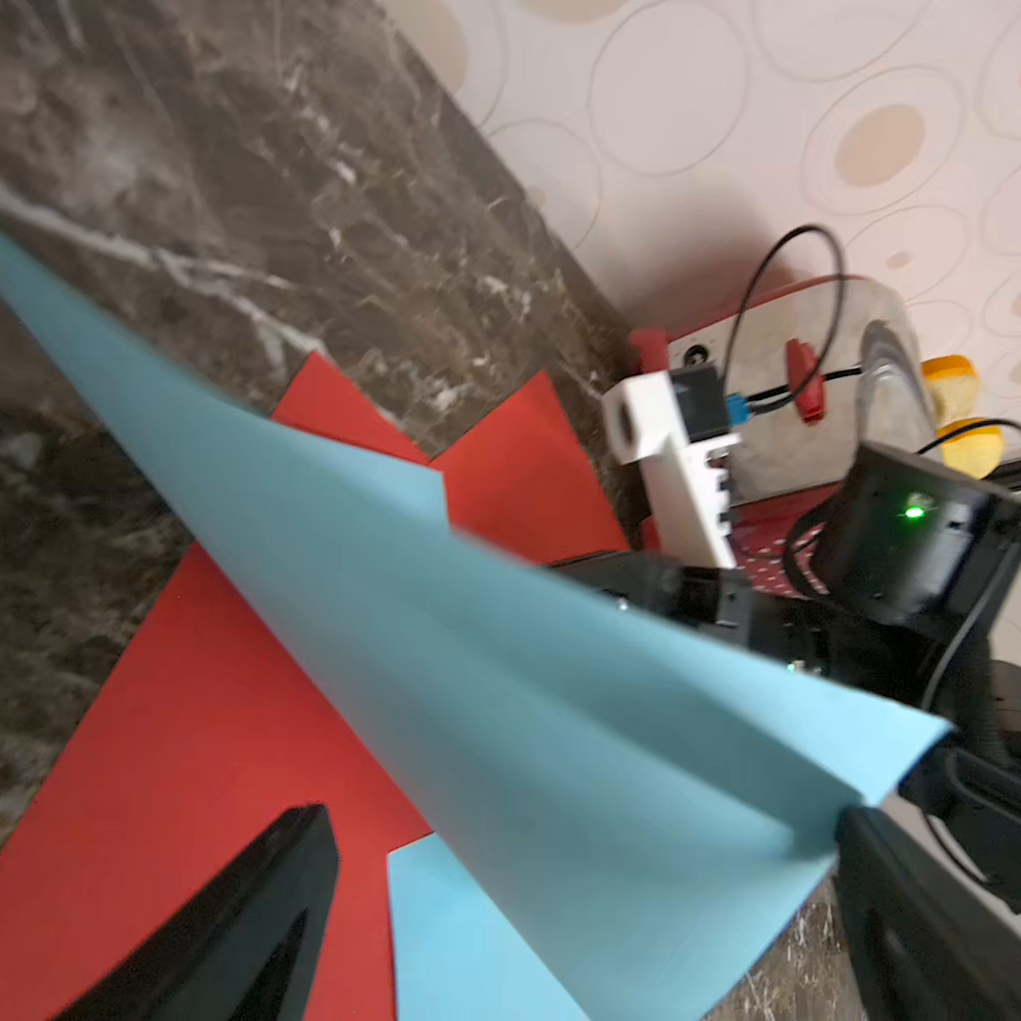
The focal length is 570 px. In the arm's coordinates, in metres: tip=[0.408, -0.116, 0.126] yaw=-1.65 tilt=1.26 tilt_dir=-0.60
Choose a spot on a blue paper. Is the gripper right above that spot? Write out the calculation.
Blue paper: pixel (466, 966)
Going straight down, the gripper lands at: (226, 840)
Error right in the picture ≈ 0.096 m
Error up in the picture ≈ -0.036 m
Picture right, in the arm's axes = (cos(yaw), sin(yaw)) = (cos(-1.65), sin(-1.65)) = (-0.079, -0.997)
Picture up, in the arm's axes = (-sin(yaw), cos(yaw)) = (0.997, -0.079)
Move = error right * picture right + error up * picture up = 0.096 * (-0.079, -0.997) + (-0.036) * (0.997, -0.079) = (-0.043, -0.093) m
Target = tip + move = (0.408, -0.116) + (-0.043, -0.093) = (0.365, -0.209) m
Distance to move = sqrt((-0.043)^2 + (-0.093)^2) = 0.102 m
Lined up (within 0.02 m)? 0.102 >= 0.02, so no
